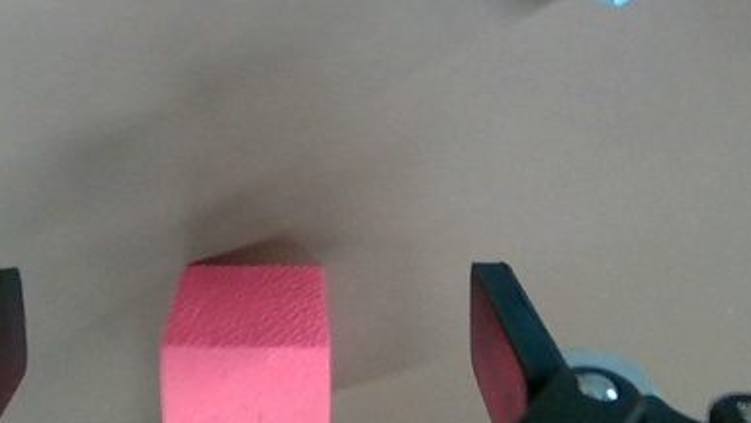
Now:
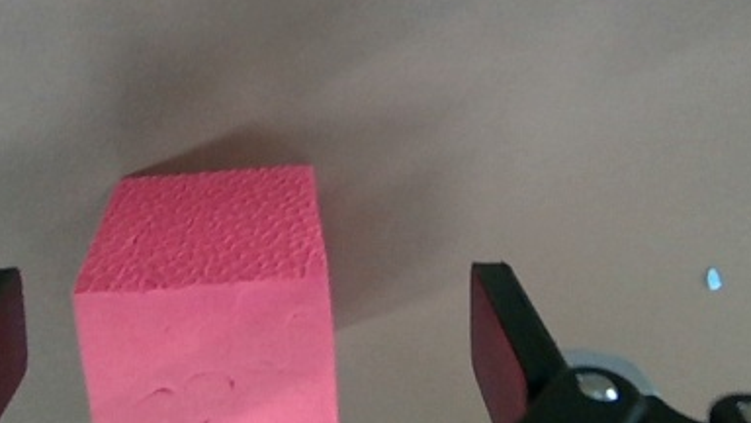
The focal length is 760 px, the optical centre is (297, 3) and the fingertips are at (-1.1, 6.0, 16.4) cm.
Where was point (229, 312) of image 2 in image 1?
[263, 367]
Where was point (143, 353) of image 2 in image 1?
[203, 391]
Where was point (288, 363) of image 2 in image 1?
[299, 406]
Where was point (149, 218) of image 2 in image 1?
[209, 296]
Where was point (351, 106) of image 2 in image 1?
[353, 226]
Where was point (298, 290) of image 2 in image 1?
[309, 356]
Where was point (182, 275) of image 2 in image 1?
[233, 339]
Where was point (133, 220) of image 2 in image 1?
[198, 297]
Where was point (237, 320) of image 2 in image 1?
[267, 373]
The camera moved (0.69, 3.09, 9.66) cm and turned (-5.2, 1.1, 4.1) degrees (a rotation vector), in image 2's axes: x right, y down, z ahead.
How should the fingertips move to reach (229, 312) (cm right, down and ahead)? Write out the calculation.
In image 1: (263, 367)
Lens distortion: small
Without the rotation = (263, 367) rotated by (5.2, -1.1, -4.1) degrees = (273, 288)
Parallax in x = 273 - 229 = 44 px
Pixels from centre = 273 - 297 = -24 px
Depth = (focal length * move right - pixels from centre * move ahead) / parallax = (760 * 0.69 - (-24) * 9.66) / 44 = (524.4 - (-231.84)) / 44 = 756.24 / 44 = 17.2 cm
Right of the camera = (x - centre x) * depth / focal length = (229 - 297) * 17.2 / 760 = -1.5 cm
Down from the camera = (y - centre y) * depth / focal length = (312 - 3) * 17.2 / 760 = 7.0 cm
From the fingertips = (right, down, depth) - fingertips = (-1.5, 7.0, 17.2) - (-1.1, 6.0, 16.4) = (-0.4, 1.0, 0.8) cm
Between the fingers? maybe
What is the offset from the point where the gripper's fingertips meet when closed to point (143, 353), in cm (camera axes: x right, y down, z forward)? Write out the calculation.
In image 1: (203, 391)
Lens distortion: small
Without the rotation = (203, 391) rotated by (5.2, -1.1, -4.1) degrees = (217, 314)
Parallax in x = 217 - 143 = 74 px
Pixels from centre = 217 - 297 = -80 px
Depth = (focal length * move right - pixels from centre * move ahead) / parallax = (760 * 0.69 - (-80) * 9.66) / 74 = (524.4 - (-772.8)) / 74 = 1297.2 / 74 = 17.5 cm
Right of the camera = (x - centre x) * depth / focal length = (143 - 297) * 17.5 / 760 = -3.5 cm
Down from the camera = (y - centre y) * depth / focal length = (353 - 3) * 17.5 / 760 = 8.1 cm
From the fingertips = (right, down, depth) - fingertips = (-3.5, 8.1, 17.5) - (-1.1, 6.0, 16.4) = (-2.4, 2.1, 1.1) cm
Between the fingers? no
